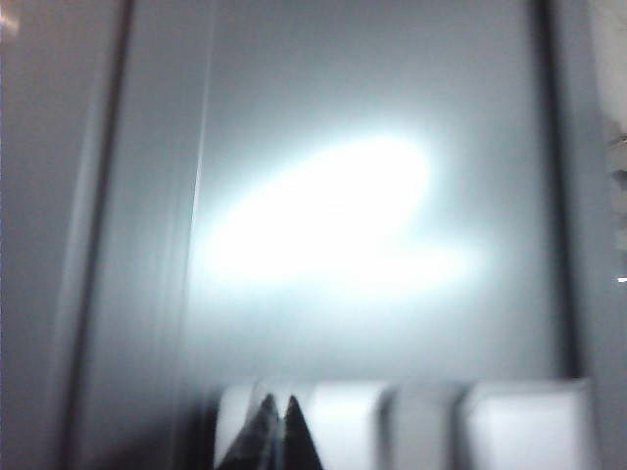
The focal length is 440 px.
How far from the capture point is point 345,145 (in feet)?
0.62

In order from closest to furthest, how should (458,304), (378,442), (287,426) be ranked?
(287,426) → (378,442) → (458,304)

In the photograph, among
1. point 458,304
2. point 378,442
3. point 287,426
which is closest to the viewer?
point 287,426

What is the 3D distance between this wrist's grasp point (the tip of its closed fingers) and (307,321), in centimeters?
7.2

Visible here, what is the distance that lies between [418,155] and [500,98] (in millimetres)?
70

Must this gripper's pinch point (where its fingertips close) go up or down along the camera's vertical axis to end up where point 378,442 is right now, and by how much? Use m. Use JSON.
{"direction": "down", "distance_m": 0.035}

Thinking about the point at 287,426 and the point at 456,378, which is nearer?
the point at 287,426

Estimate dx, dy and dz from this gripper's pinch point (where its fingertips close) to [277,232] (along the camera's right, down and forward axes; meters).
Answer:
(-0.007, -0.039, 0.072)

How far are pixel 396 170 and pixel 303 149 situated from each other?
0.05m

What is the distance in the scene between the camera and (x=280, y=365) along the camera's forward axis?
15.7 centimetres

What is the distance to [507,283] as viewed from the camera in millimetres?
219

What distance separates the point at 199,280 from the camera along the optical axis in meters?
0.15

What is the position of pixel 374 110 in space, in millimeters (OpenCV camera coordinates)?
(24, -56, 199)

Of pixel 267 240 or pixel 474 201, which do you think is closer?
pixel 267 240

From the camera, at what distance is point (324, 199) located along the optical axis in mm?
179

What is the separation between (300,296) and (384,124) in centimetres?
8.8

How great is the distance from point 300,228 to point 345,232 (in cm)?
2.0

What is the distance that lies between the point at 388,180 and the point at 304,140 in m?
0.04

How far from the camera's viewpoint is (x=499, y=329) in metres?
0.21

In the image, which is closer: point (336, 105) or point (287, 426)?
point (287, 426)

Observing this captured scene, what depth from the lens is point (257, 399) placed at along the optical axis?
0.15 meters

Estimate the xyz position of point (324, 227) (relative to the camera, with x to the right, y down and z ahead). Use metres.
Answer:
(0.001, -0.003, 0.177)

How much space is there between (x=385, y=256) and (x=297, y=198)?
0.05m

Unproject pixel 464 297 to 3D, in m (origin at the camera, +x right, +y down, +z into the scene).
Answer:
(0.067, 0.028, 0.208)

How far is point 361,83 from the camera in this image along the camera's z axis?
19.7cm

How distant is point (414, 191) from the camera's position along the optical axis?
20.4 centimetres
